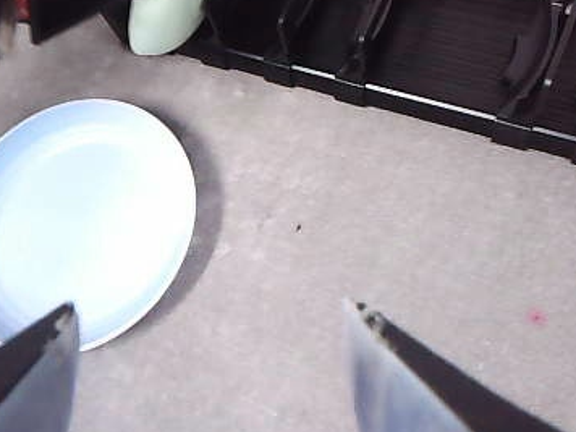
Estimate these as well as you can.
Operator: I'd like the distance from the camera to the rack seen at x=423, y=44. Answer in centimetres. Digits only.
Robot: 53.3
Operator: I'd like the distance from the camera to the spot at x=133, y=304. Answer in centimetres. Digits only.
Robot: 51.1
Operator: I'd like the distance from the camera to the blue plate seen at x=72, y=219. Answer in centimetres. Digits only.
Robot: 54.9
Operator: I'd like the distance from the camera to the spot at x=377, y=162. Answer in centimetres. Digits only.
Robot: 51.6
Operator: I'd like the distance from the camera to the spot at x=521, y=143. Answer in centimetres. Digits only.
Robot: 49.3
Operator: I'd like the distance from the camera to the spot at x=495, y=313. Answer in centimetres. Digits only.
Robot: 46.5
